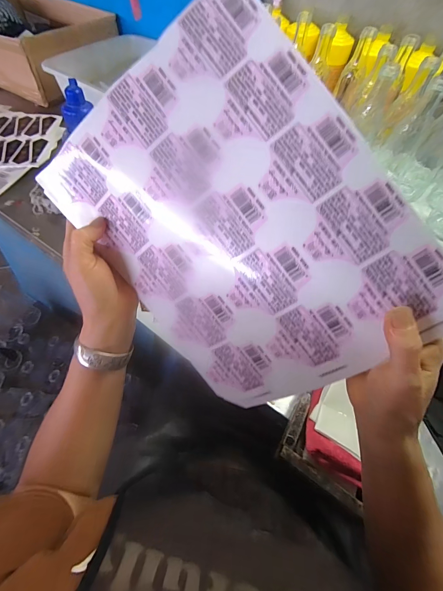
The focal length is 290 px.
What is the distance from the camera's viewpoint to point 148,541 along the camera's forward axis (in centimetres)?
24.8

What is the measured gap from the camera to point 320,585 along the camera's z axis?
0.838ft

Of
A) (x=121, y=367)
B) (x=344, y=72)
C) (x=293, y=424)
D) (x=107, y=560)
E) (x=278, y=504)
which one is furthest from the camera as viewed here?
(x=344, y=72)

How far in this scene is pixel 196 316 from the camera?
0.946 feet

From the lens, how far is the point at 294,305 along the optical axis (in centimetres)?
24.8

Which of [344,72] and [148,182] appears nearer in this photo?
[148,182]

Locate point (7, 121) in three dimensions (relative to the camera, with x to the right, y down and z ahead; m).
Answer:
(-0.625, -0.511, 0.778)

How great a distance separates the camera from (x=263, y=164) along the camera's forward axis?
214mm

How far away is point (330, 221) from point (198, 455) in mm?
465

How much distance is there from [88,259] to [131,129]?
0.12m

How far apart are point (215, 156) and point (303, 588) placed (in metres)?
0.33

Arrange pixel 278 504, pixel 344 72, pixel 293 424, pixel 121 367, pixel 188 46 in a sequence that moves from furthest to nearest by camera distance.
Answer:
pixel 344 72, pixel 293 424, pixel 278 504, pixel 121 367, pixel 188 46

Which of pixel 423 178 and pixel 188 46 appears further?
pixel 423 178

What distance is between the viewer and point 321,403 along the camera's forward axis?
0.44 meters

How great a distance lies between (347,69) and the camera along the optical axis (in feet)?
1.69

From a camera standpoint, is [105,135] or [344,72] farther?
[344,72]

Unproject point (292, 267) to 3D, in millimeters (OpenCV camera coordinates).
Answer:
(57, -24, 236)

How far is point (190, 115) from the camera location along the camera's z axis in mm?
213

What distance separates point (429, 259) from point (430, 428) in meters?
0.40

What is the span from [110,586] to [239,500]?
0.16 metres

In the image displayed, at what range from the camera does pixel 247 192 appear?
22.3 centimetres

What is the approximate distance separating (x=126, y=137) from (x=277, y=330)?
20.9 centimetres

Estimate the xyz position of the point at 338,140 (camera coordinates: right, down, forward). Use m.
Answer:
(0.085, -0.112, 0.199)
